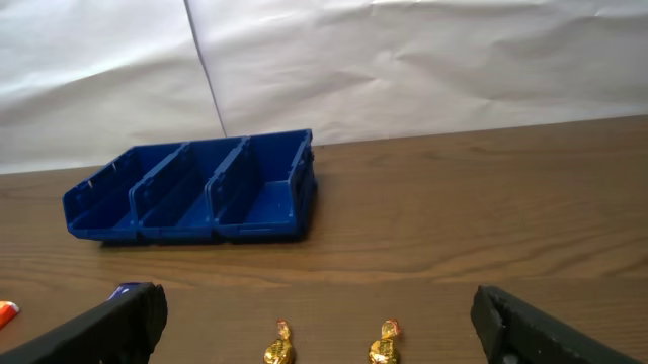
- remaining end effector advance to the blue three-compartment tray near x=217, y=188: 26.1 cm
- the blue three-compartment tray left-right relation to gripper: left
